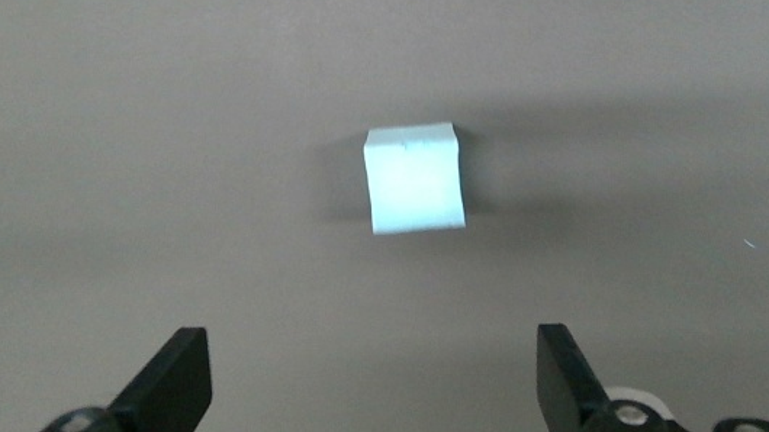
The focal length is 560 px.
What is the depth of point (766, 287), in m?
0.438
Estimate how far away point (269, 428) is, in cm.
47.4
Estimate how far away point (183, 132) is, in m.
0.415
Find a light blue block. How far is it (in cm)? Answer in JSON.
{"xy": [411, 161], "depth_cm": 35.8}
